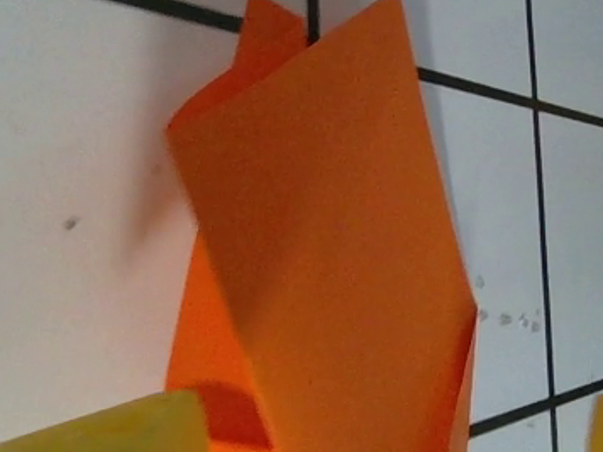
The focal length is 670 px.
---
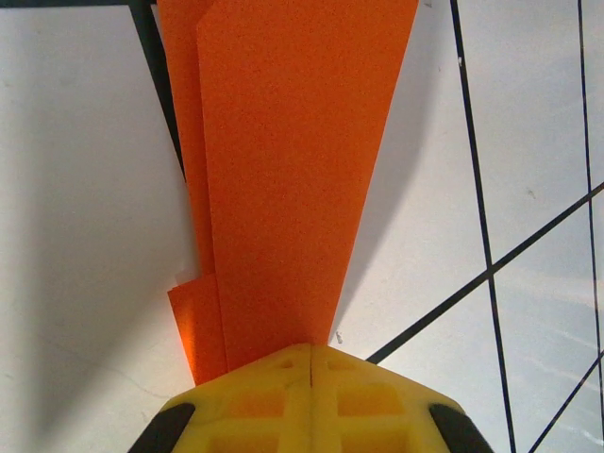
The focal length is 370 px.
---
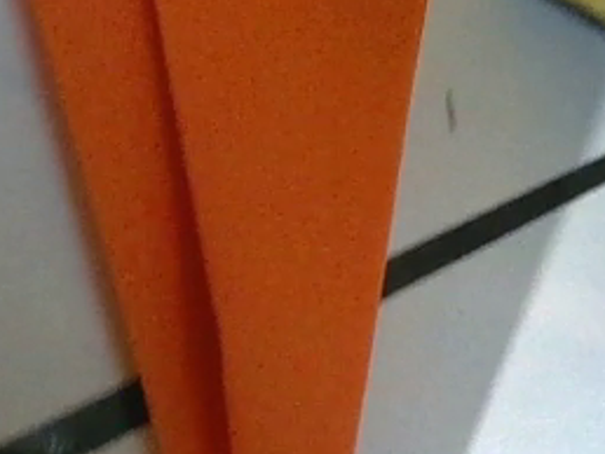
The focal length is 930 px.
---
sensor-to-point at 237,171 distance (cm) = 7.0
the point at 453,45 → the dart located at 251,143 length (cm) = 3.0
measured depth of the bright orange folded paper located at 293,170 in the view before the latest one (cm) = 8.7
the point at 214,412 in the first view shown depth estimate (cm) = 13.4
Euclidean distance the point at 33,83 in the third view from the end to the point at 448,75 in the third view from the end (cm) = 11.6
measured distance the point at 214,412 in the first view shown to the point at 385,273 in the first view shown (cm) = 4.9
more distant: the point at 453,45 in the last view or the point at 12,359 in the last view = point at 453,45 in the last view
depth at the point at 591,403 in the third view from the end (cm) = 23.3
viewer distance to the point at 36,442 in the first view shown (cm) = 8.1
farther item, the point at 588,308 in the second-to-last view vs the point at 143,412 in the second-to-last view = point at 588,308 in the second-to-last view
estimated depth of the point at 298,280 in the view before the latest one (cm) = 9.1
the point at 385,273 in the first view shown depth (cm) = 15.7
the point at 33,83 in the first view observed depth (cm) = 11.7
